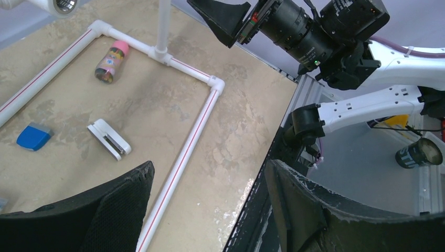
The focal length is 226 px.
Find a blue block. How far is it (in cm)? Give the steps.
Pixel: (32, 136)
Endpoints: (25, 128), (43, 145)
Size in pixels = √((43 - 25)² + (145 - 128)²) = 25 px
Physical size ≈ 4.9 cm
Depth = focal length × physical size / size in pixels = 226 × 4.9 / 25 = 44.3 cm
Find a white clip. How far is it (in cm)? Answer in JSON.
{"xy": [110, 138], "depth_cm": 49.9}
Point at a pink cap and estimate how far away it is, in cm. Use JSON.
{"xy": [121, 46], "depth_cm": 60.2}
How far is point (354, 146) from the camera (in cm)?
72.8
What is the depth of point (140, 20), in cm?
71.1
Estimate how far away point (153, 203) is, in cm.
49.0
